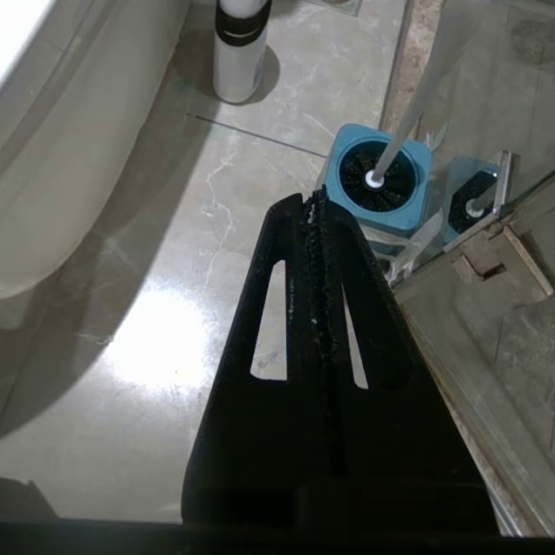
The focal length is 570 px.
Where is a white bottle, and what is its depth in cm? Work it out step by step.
Location: (241, 15)
Edges: (215, 10), (268, 17)
Apparent size = √((268 − 215)² + (17 − 10)²) = 53 px
True size ≈ 5.7 cm
Depth = focal length × true size ÷ apparent size = 570 × 5.7 ÷ 53 = 61.3 cm
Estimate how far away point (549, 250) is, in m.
0.365
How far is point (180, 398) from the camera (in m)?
0.653
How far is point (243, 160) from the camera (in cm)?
74.3
